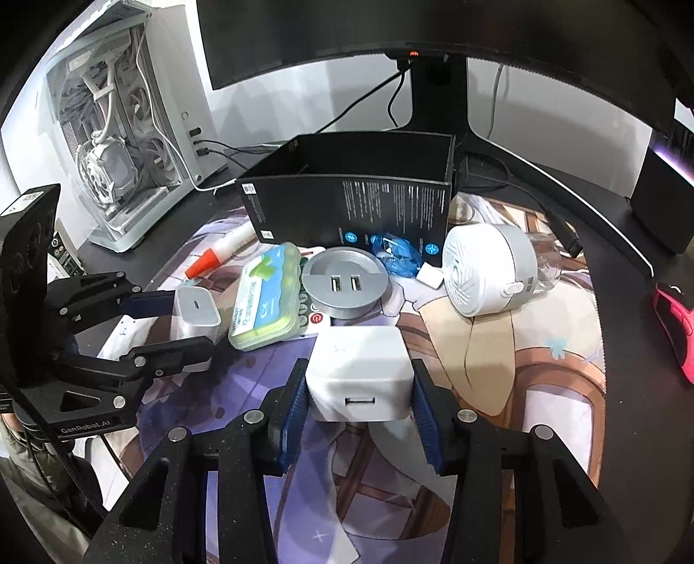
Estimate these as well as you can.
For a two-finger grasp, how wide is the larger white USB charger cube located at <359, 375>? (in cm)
4.5 centimetres
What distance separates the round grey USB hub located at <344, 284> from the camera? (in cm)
17.2 centimetres
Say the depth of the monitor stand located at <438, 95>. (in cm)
30.8 centimetres
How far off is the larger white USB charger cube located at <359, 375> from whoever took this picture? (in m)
0.106 metres
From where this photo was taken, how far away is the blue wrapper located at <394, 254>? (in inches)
7.5 inches
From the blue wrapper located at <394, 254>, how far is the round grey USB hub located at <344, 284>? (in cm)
4.6 centimetres
